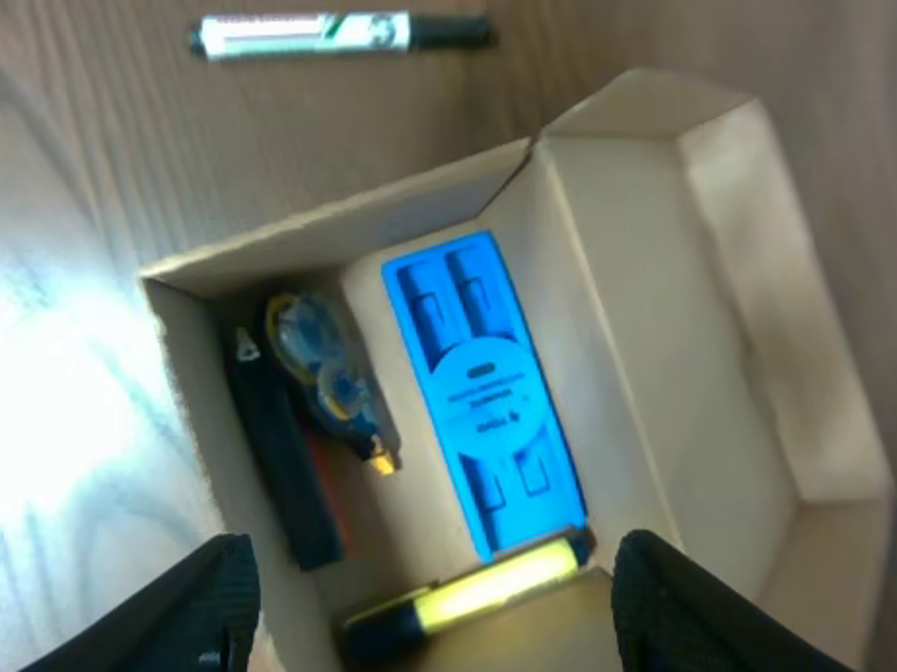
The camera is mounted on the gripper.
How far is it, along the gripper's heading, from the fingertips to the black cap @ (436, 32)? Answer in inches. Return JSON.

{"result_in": 10}

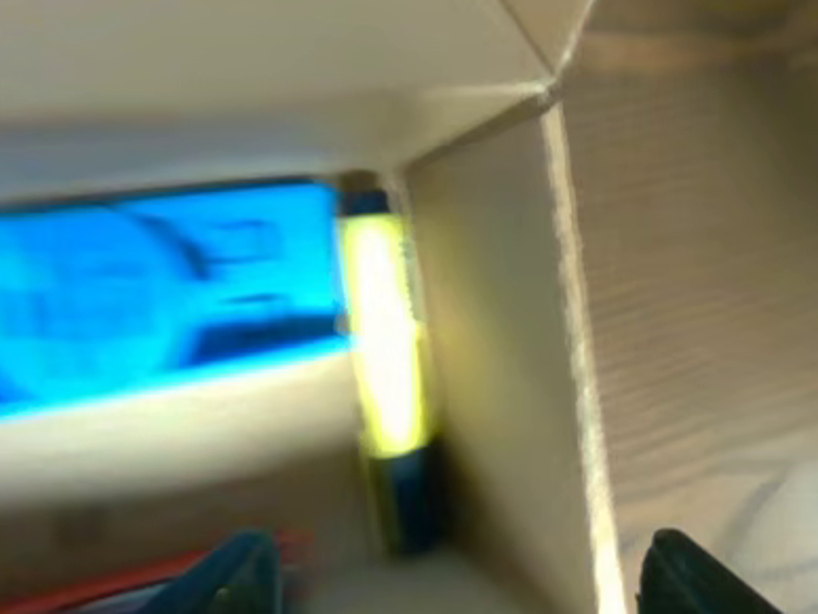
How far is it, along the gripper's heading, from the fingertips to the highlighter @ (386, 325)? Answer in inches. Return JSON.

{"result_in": 5}

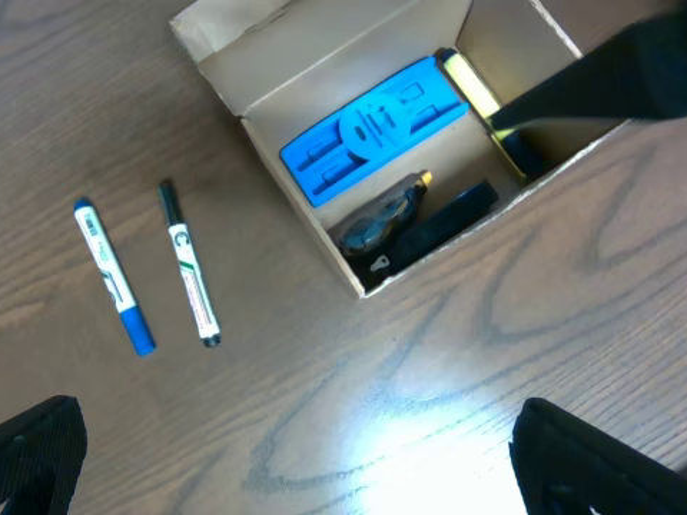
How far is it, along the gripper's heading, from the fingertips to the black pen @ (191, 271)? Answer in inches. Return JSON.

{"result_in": 10}

